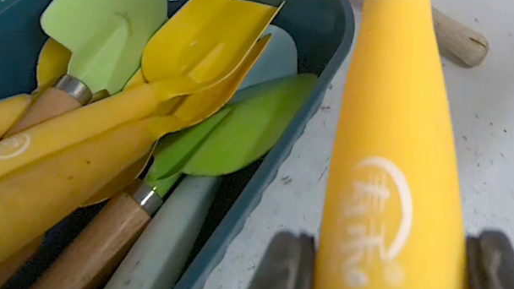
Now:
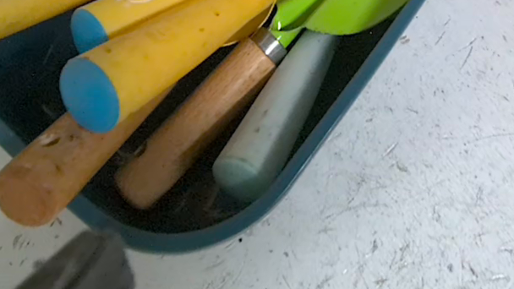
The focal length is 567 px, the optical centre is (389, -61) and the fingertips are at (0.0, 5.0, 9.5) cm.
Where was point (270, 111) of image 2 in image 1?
[143, 261]
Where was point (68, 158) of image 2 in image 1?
out of view
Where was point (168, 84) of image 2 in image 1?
[31, 238]
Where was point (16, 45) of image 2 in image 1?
out of view
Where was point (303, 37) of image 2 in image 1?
[181, 184]
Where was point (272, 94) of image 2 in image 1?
[146, 244]
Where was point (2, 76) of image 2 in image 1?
out of view
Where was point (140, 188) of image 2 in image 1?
out of view
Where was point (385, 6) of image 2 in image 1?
[263, 143]
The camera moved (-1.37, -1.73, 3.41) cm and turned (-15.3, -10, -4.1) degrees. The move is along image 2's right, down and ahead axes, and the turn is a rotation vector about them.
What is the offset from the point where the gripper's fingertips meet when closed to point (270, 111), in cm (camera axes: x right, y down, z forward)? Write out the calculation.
Same point in image 1: (143, 261)
Lens distortion: small, but non-square pixels can throw off triangulation
Depth by eye ≈ 24.1 cm
Right of the camera ≈ -5.1 cm
Down from the camera ≈ 6.8 cm
Offset = (right, down, depth) - fingertips = (-5.1, 6.8, 24.1) - (0.0, 5.0, 9.5) = (-5.1, 1.8, 14.6) cm
Between the fingers? no
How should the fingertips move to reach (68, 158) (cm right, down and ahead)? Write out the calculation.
Same point in image 1: out of view, so can't triangulate
Depth by eye ≈ 18.4 cm
Right of the camera ≈ -10.4 cm
Down from the camera ≈ 6.7 cm
Offset = (right, down, depth) - fingertips = (-10.4, 6.7, 18.4) - (0.0, 5.0, 9.5) = (-10.4, 1.7, 8.9) cm
Between the fingers? no
